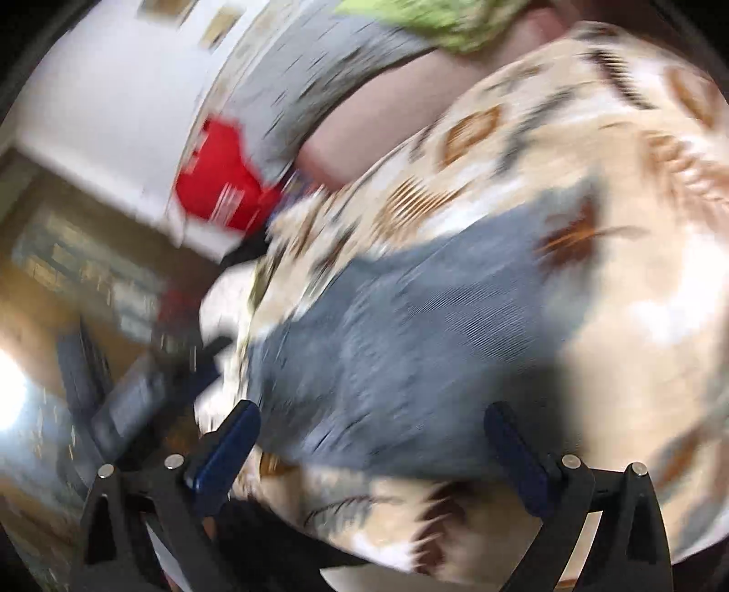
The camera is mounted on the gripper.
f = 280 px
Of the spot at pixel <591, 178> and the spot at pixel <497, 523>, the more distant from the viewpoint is the spot at pixel <591, 178>.
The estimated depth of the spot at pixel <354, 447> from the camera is 21.7 cm.
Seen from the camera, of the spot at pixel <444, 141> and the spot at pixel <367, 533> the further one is the spot at pixel <444, 141>.
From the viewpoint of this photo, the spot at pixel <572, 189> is 17.2 cm away.
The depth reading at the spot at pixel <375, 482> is 20.4 cm.
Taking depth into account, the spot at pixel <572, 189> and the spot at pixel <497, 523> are 25.5 cm apart.
